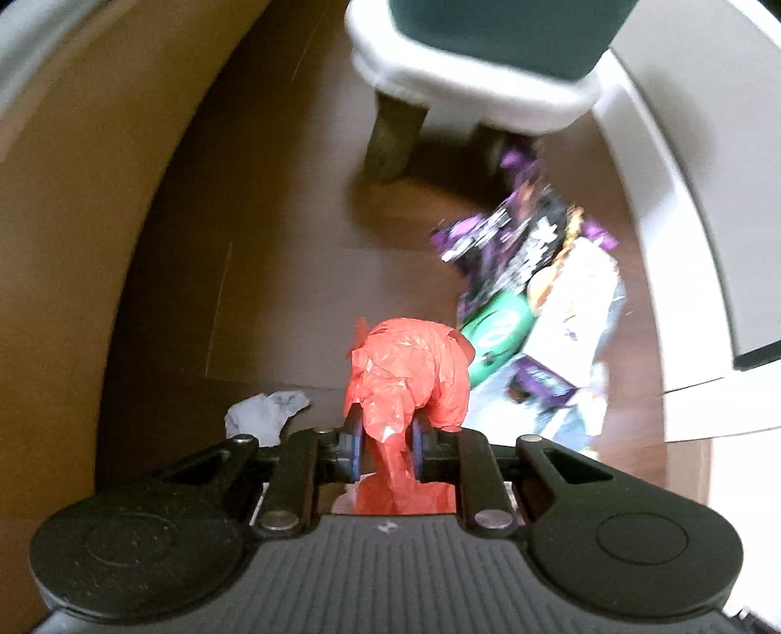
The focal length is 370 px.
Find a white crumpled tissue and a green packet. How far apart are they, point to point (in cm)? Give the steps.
White crumpled tissue: at (266, 412), depth: about 28.9 cm
Green packet: at (493, 336), depth: about 28.7 cm
Gap across the image: about 19.5 cm
Depth gap = 28.9 - 28.7 = 0.2 cm
Distance = sqrt(gap across the image^2 + depth gap^2) = sqrt(19.5^2 + 0.2^2) = 19.5 cm
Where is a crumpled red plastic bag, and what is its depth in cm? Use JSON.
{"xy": [408, 373], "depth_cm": 14.1}
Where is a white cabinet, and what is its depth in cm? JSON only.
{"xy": [684, 244], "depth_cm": 33.0}
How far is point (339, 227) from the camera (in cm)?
36.9
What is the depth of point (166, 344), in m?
0.318
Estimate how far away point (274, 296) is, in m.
0.342
